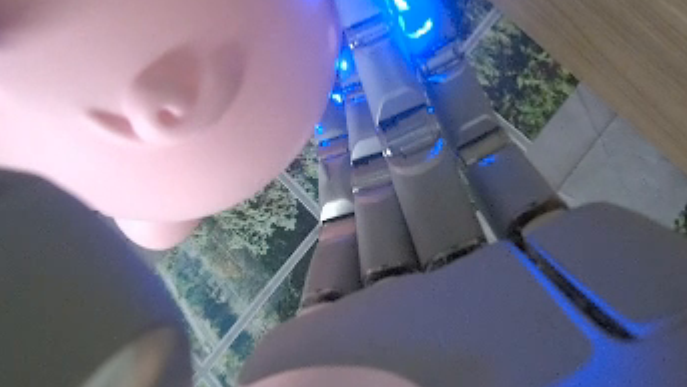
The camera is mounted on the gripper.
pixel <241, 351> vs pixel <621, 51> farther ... pixel <241, 351>
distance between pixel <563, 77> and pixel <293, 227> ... 12.7 inches
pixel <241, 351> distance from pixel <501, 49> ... 15.9 inches
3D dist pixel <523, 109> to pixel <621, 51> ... 4.4 inches
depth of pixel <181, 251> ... 20.2 inches
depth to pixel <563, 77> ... 17.8 inches
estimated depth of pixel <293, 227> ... 19.3 inches
